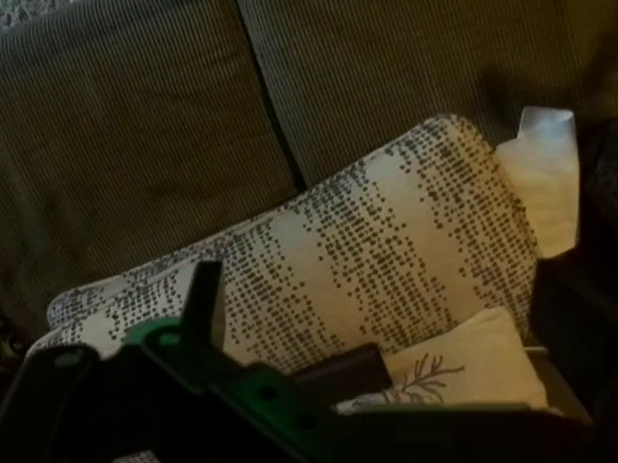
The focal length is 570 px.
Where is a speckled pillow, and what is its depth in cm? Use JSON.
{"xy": [396, 251], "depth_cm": 58.5}
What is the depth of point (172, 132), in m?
0.717
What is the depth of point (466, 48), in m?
0.678
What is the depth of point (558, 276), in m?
0.145
